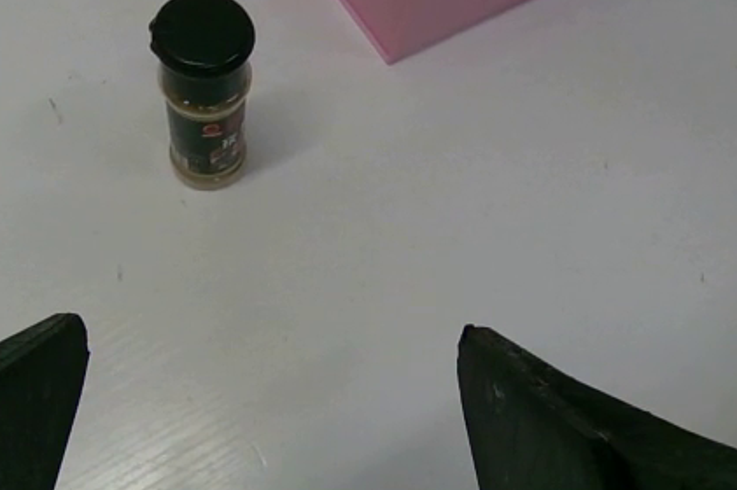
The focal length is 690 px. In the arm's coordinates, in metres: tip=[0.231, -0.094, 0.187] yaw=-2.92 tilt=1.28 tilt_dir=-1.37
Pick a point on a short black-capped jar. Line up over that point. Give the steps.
Short black-capped jar: pixel (203, 35)
Going straight down, the gripper lands at: (247, 443)
Error right in the image ≈ -0.025 m
Error up in the image ≈ 0.140 m
Image right, in the arm's axes = (cos(yaw), sin(yaw)) = (cos(-2.92), sin(-2.92)) = (-0.976, -0.220)
Image up, in the arm's axes = (-sin(yaw), cos(yaw)) = (0.220, -0.976)
Move = error right × image right + error up × image up = -0.025 × (-0.976, -0.220) + 0.140 × (0.220, -0.976) = (0.055, -0.131) m
New position = tip + move = (0.231, -0.094) + (0.055, -0.131) = (0.286, -0.225) m
Distance to move = √(0.055² + (-0.131)²) = 0.142 m
Lined up already (within 0.02 m)? 0.142 ≥ 0.02, so no
